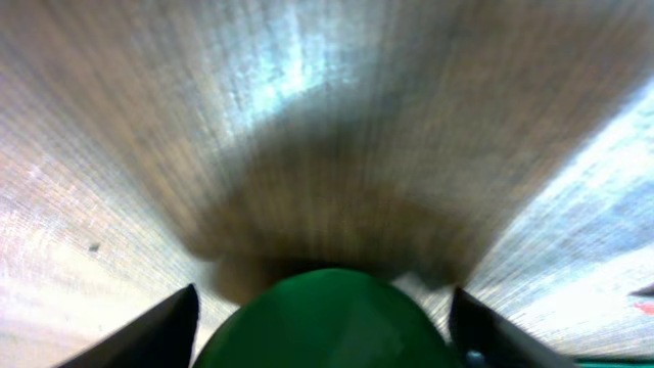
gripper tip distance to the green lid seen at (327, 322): 33 mm
